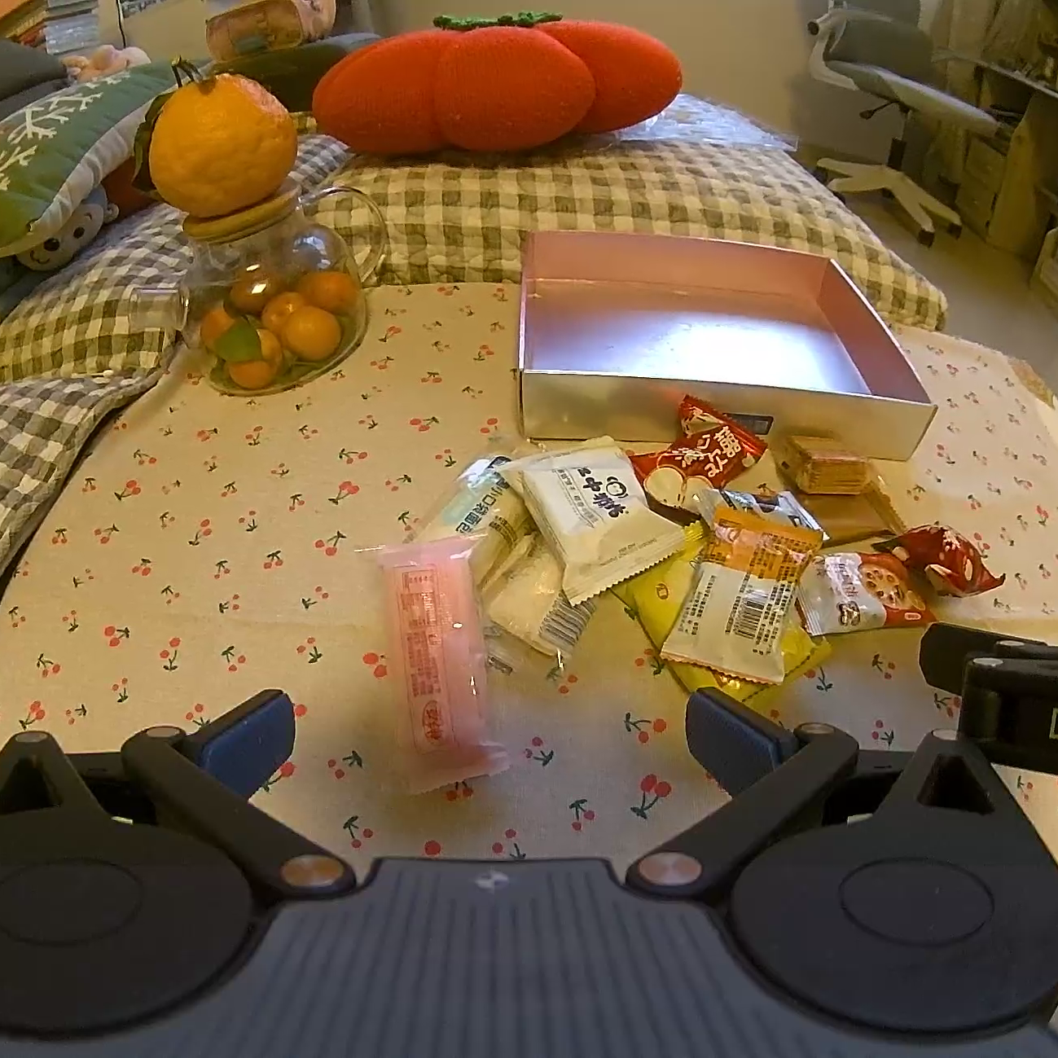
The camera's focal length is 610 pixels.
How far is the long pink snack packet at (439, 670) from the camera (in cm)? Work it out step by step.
Actual size: about 9.6 cm
Opposite edges: (418, 542), (458, 781)
Size in the image = sqrt((458 - 418)^2 + (781 - 542)^2) = 242 px
Distance from the camera = focal length * actual size / size in the image = 610 * 9.6 / 242 = 24.2 cm
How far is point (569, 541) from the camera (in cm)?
24.9
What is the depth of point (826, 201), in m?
0.428
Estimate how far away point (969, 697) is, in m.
0.102
